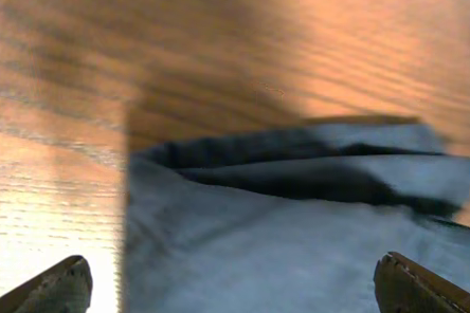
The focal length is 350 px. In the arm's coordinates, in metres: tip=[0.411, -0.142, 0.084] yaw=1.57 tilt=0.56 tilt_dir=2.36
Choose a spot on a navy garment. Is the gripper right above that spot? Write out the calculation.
Navy garment: at (272, 210)
Going straight down, the gripper lands at: (160, 204)
Error right in the image ~ 0.064 m
Error up in the image ~ -0.008 m
Image right, in the arm's axes = (cos(yaw), sin(yaw)) = (cos(1.57), sin(1.57)) = (0.001, 1.000)
Image up, in the arm's axes = (-sin(yaw), cos(yaw)) = (-1.000, 0.001)
Move = error right * image right + error up * image up = 0.064 * (0.001, 1.000) + (-0.008) * (-1.000, 0.001) = (0.008, 0.064) m
Goal = tip + move = (0.411, -0.142) + (0.008, 0.064) = (0.419, -0.078) m
Length of the move = sqrt(0.008**2 + 0.064**2) = 0.064 m
Lined up (within 0.02 m)? 0.064 >= 0.02, so no
